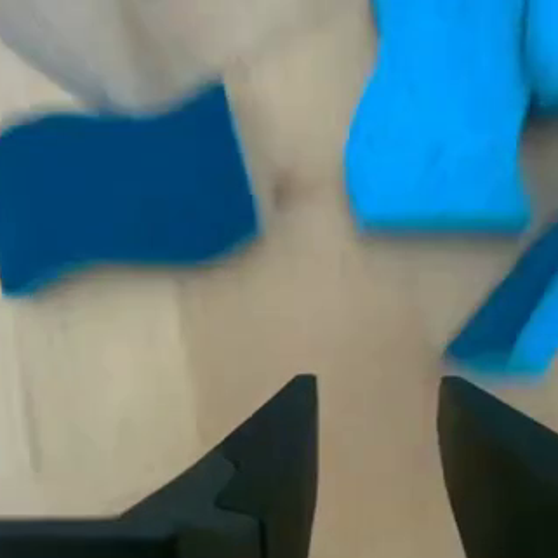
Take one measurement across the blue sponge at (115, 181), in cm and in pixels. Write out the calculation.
Physical span ≈ 6.1 cm
Opposite edges: (104, 117), (130, 262)
Apparent span = √((130 − 104)² + (262 − 117)²) = 147 px
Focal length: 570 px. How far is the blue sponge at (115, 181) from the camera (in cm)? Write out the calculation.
Distance from the camera = focal length × physical span ÷ apparent span = 570 × 6.1 ÷ 147 = 23.7 cm
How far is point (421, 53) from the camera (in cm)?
21.7
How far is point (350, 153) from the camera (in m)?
0.21
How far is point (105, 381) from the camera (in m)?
0.24
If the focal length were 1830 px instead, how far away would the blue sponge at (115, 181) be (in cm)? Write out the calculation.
Distance from the camera = focal length × physical span ÷ apparent span = 1830 × 6.1 ÷ 147 = 75.9 cm
